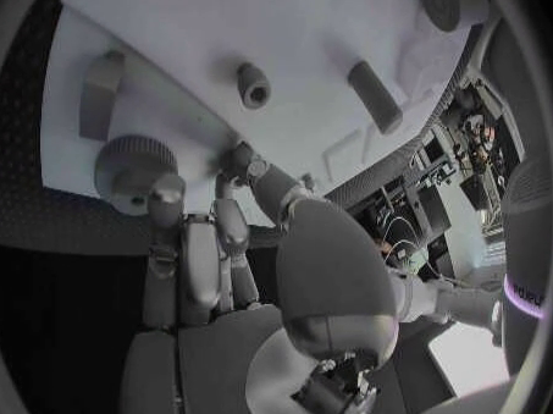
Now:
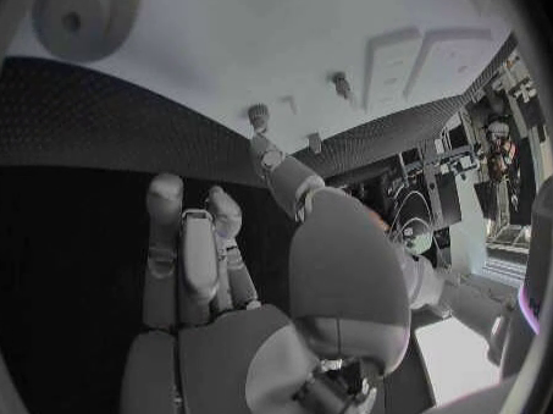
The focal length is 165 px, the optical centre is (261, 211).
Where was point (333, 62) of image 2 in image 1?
[300, 171]
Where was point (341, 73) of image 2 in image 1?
[307, 173]
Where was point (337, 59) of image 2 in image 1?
[302, 168]
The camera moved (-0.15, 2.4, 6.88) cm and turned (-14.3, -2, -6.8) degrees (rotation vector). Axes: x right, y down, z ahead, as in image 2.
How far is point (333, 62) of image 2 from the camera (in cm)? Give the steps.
Same point in image 1: (300, 171)
Lens distortion: too large to triangulate
Estimated depth: about 11.7 cm
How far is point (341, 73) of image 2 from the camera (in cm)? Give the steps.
Same point in image 1: (307, 173)
Lens distortion: too large to triangulate
Estimated depth: about 13.0 cm
